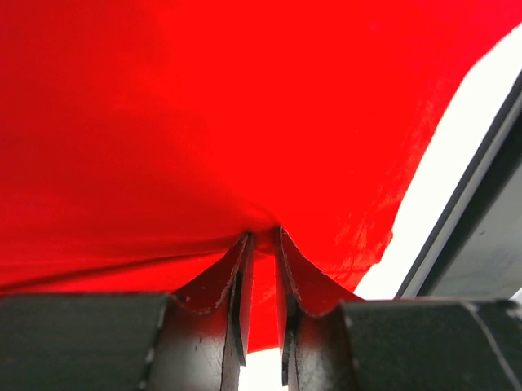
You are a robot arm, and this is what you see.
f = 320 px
Operator: Should the TCP slide left or right to align with the red cloth near (169, 128)?
(A) left (B) right
Robot: (A) left
